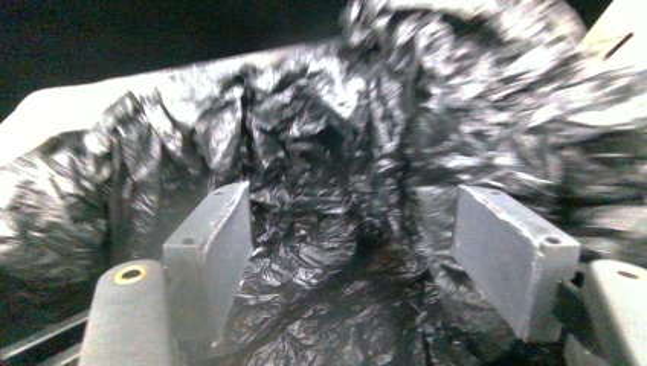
Q1. depth of the point at (115, 61)
Answer in a sentence.
A1. In this image, the depth of the point at (115, 61) is roughly 1136 mm.

Q2. From the camera, how far is the point at (109, 69)? Answer in a sentence.
A2. The range from the camera to the point at (109, 69) is 1150 mm.

Q3. Determine whether the point at (40, 40) is located at a distance greater than 600 mm from the camera.
A3. yes

